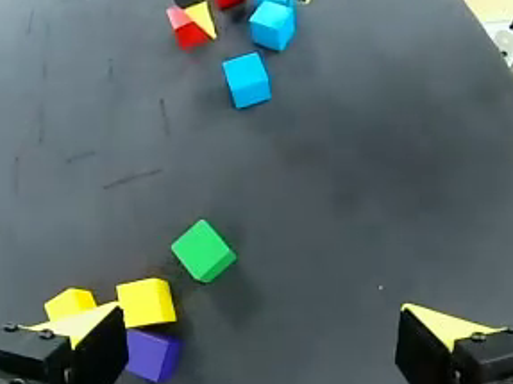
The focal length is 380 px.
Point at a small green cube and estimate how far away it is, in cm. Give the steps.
Location: (201, 249)
Edge pixels: (186, 233), (220, 272)
Size in the image = √((220 − 186)² + (272 − 233)²) = 52 px
Physical size ≈ 3.5 cm
Distance = focal length × physical size ÷ size in the image = 380 × 3.5 ÷ 52 = 25.6 cm
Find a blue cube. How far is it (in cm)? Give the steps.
Location: (249, 83)
Edge pixels: (239, 56), (255, 102)
Size in the image = √((255 − 239)² + (102 − 56)²) = 49 px
Physical size ≈ 4.0 cm
Distance = focal length × physical size ÷ size in the image = 380 × 4.0 ÷ 49 = 31.0 cm
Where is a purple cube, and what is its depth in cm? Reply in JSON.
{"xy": [154, 356], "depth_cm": 22.2}
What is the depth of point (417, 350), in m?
0.09
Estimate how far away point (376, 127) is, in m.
0.30
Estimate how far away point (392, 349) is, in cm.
23.3
